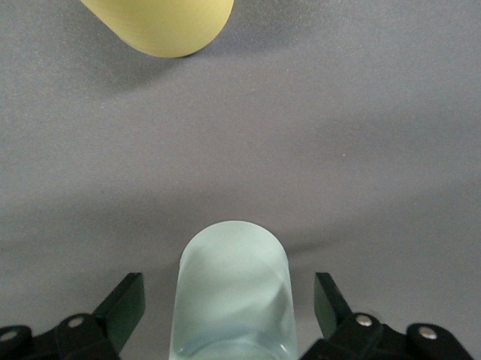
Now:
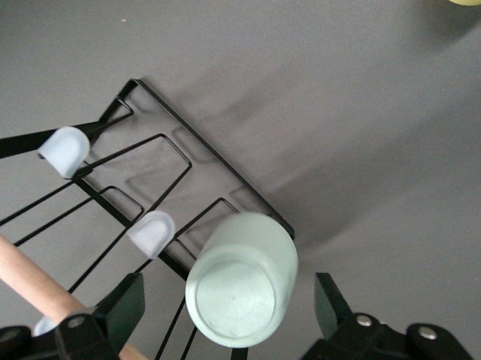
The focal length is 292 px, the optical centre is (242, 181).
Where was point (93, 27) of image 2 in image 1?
out of view
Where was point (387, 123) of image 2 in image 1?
[16, 174]
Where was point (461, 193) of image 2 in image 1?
hidden
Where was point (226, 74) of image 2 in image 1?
out of view
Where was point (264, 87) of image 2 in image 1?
out of view
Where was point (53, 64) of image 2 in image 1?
out of view
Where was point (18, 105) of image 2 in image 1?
out of view
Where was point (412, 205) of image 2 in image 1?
[44, 298]
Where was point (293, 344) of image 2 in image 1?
out of view
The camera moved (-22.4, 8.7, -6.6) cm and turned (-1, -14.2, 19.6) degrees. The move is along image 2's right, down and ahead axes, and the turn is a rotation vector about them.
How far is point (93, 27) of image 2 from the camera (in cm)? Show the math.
Match in image 1: out of view, so can't triangulate
Estimated depth ≈ 27.4 cm
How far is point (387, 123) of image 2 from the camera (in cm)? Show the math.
Match in image 1: (16, 174)
Lens distortion: small
Without the rotation = (16, 174) rotated by (1, 14.2, -19.6) degrees = (122, 225)
Disparity in x = 122 - 387 = -265 px
Pixels from centre = 122 - 242 = -120 px
Depth = (focal length * move right - pixels from centre * move ahead) / disparity = (292 * (-22.4) - (-120) * (-6.6)) / (-265) = (-6540.8 - 792) / (-265) = -7332.8 / (-265) = 27.7 cm
